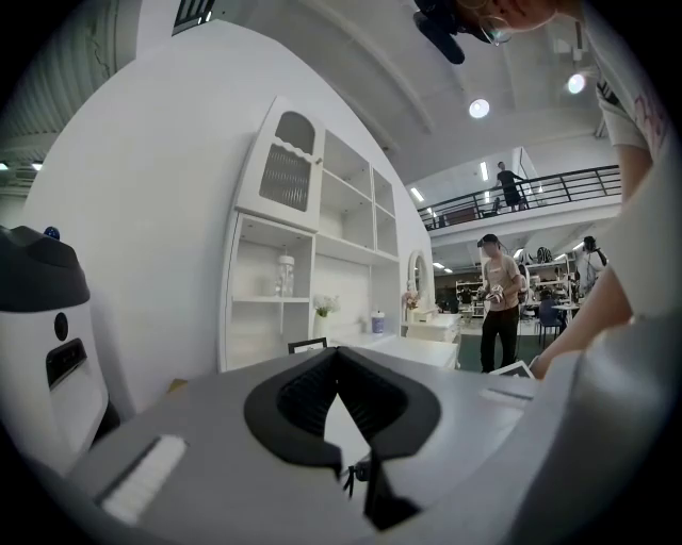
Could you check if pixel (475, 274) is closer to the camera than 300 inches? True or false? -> true
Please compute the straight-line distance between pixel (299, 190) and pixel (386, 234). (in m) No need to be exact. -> 0.77 meters
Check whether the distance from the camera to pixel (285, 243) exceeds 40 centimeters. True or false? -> true
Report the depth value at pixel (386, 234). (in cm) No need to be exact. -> 114 centimeters
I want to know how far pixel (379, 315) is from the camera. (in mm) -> 1009 millimeters
